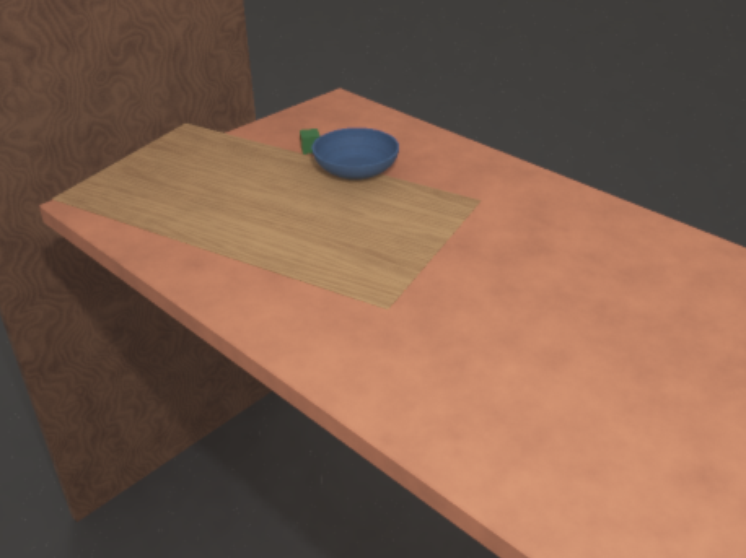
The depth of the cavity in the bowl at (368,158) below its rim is 34 mm.
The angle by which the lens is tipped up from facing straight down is 54 degrees.
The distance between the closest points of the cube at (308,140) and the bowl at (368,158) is 21 mm.
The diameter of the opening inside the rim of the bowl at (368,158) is 116 mm.
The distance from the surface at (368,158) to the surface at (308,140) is 95 mm.
